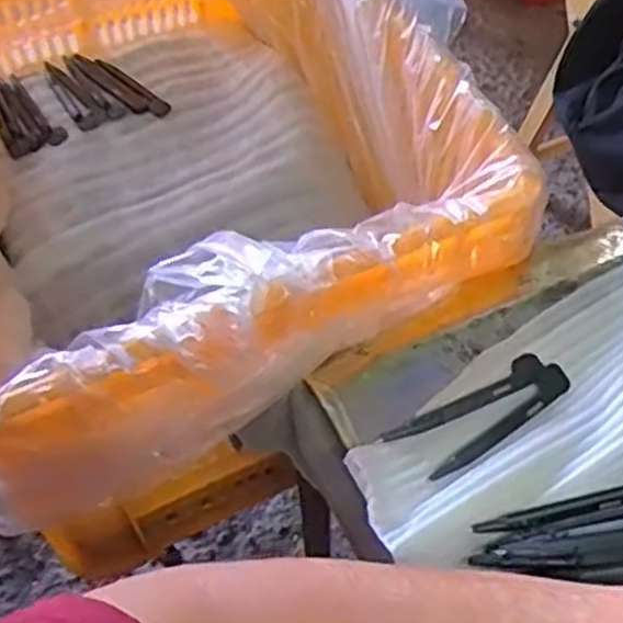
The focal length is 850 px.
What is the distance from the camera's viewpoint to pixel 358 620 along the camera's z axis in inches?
10.93

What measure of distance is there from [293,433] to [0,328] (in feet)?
0.653

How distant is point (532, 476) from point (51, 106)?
20.96 inches

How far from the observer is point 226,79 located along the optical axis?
0.777 m

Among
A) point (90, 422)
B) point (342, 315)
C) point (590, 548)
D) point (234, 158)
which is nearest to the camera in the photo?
point (590, 548)

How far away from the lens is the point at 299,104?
720mm

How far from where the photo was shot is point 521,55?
1.365 m

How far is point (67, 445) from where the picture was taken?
0.428 meters

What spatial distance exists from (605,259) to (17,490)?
35.6cm

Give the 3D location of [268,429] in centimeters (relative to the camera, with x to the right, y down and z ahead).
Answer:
(-2.2, 6.3, 45.9)

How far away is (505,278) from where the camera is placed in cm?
49.7

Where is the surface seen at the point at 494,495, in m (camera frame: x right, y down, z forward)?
(0.088, 0.088, 0.401)

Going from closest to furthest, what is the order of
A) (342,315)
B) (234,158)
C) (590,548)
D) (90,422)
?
(590,548) < (90,422) < (342,315) < (234,158)

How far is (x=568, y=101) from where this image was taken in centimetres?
82.2

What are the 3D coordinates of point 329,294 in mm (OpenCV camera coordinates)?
(11, -9, 456)

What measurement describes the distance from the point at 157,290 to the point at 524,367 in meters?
0.206

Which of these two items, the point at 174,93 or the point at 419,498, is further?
the point at 174,93

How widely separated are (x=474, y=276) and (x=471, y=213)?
0.135ft

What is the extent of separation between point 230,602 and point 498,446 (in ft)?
0.602

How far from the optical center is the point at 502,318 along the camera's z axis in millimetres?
469

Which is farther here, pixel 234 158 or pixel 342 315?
pixel 234 158

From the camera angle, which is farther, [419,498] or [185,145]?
[185,145]

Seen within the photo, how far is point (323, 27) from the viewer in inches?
25.68
